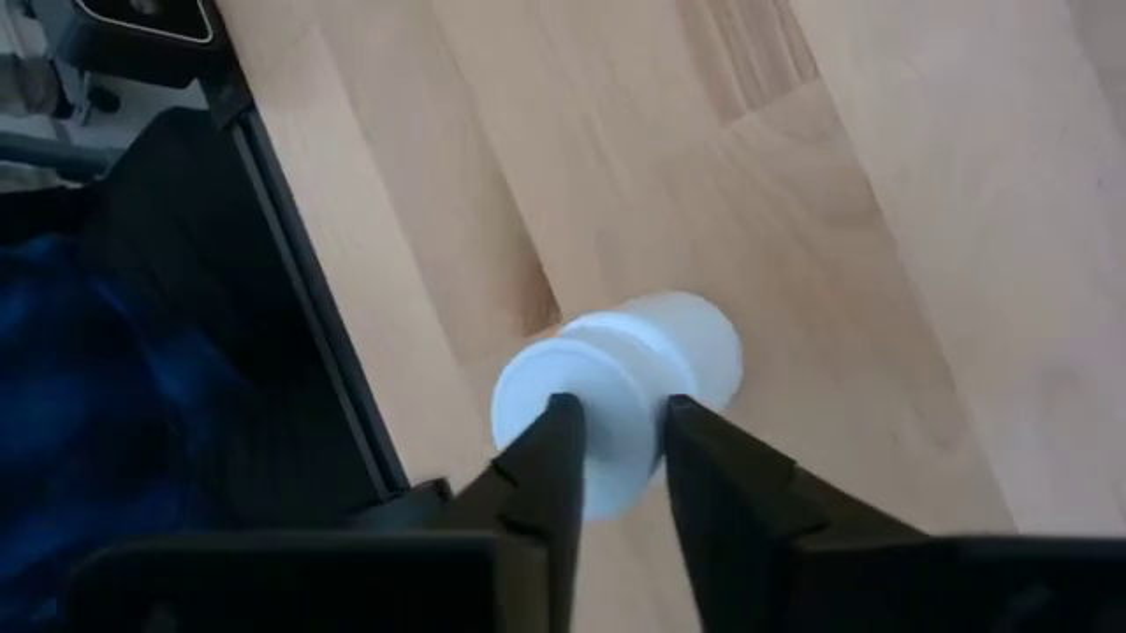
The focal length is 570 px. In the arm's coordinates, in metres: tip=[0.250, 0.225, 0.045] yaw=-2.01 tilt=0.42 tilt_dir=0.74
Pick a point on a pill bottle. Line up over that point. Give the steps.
Pill bottle: at (620, 396)
Where the gripper would land: (620, 416)
Gap right in the image ≈ 0.003 m
Gap up in the image ≈ 0.008 m
Image right, in the arm's axes = (cos(yaw), sin(yaw)) = (cos(-2.01), sin(-2.01)) = (-0.425, -0.905)
Image up, in the arm's axes = (-sin(yaw), cos(yaw)) = (0.905, -0.425)
Move = gap right · image right + gap up · image up = 0.003 · (-0.425, -0.905) + 0.008 · (0.905, -0.425) = (0.006, -0.006) m
Target = tip + move = (0.250, 0.225) + (0.006, -0.006) = (0.256, 0.219) m
Length of the move = √(0.006² + (-0.006)²) = 0.008 m
Lined up already (within 0.02 m)? 0.008 < 0.02, so yes
